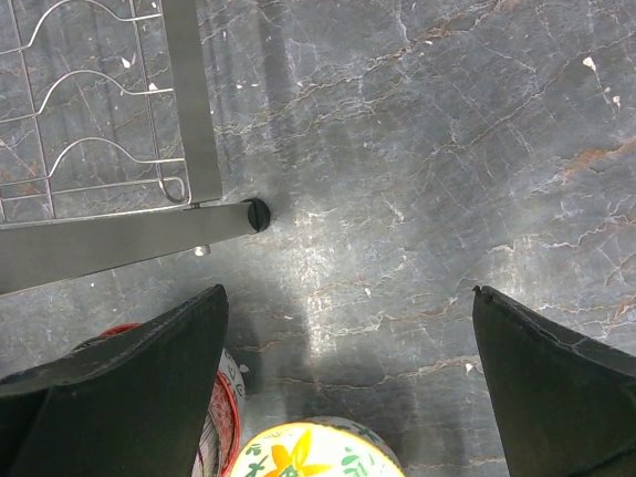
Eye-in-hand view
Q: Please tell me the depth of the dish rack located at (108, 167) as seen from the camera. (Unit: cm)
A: 30.6
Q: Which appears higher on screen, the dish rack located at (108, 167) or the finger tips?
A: the dish rack located at (108, 167)
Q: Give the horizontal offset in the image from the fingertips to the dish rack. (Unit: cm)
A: left by 17.2
